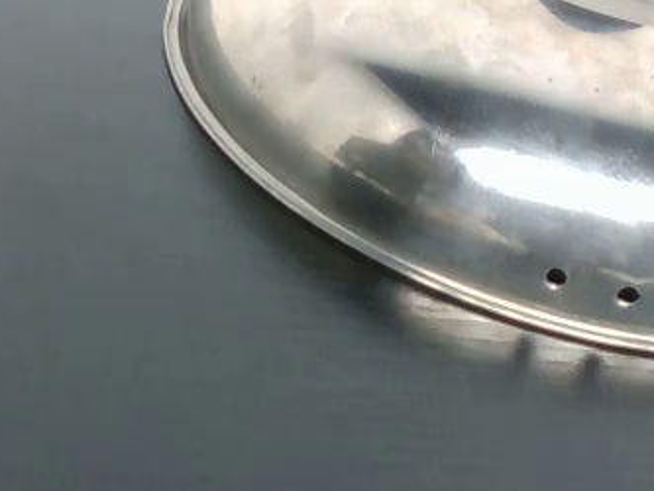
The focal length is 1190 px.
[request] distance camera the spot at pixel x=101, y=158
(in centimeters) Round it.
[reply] 24
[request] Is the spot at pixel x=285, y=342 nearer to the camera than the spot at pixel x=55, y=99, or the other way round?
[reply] spot at pixel x=285, y=342
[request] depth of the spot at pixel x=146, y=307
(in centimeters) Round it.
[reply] 21
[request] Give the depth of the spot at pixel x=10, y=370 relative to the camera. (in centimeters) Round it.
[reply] 19
